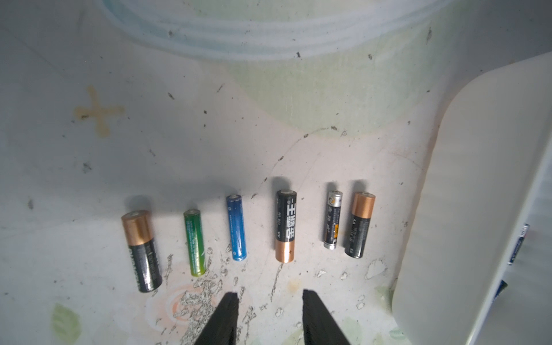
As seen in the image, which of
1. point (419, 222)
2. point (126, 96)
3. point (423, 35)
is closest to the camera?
point (126, 96)

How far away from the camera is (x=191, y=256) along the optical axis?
12.9cm

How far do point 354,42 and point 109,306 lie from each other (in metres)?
0.236

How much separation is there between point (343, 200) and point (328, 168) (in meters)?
0.030

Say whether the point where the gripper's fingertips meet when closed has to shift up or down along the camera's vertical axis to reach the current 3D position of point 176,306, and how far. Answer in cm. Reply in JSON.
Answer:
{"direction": "down", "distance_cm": 3.6}

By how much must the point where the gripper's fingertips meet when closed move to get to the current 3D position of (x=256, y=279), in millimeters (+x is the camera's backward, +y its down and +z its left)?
(-59, 21, 11)

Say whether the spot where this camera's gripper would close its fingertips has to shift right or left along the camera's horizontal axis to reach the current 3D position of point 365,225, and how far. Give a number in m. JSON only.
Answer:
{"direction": "right", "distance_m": 0.072}

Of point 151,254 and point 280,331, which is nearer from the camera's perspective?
point 151,254

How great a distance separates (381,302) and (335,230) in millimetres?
105

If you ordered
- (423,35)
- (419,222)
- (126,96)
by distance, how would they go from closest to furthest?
(126,96) → (423,35) → (419,222)

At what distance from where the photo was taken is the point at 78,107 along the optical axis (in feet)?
0.344

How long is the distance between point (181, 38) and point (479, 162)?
187mm

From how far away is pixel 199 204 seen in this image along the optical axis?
5.14 inches

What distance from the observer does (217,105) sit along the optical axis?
0.118 metres

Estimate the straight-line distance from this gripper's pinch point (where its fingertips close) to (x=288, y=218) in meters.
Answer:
0.048

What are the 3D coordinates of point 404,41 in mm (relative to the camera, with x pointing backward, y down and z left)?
(-131, -90, -91)

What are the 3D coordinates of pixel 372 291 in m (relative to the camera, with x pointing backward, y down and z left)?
(-0.183, 0.096, -0.097)

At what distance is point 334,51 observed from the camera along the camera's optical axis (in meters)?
0.124

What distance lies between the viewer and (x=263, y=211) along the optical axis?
0.465 feet

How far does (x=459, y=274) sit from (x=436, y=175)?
6.5 cm

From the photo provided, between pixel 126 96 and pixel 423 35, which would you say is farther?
pixel 423 35

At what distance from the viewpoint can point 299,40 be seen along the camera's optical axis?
0.119 m

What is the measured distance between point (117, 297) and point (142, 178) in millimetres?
83

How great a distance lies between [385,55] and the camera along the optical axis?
0.430 ft

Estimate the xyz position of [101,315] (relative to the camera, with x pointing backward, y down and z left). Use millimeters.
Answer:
(-135, 87, 119)

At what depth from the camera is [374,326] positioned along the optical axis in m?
0.196

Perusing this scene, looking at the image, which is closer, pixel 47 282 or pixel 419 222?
pixel 47 282
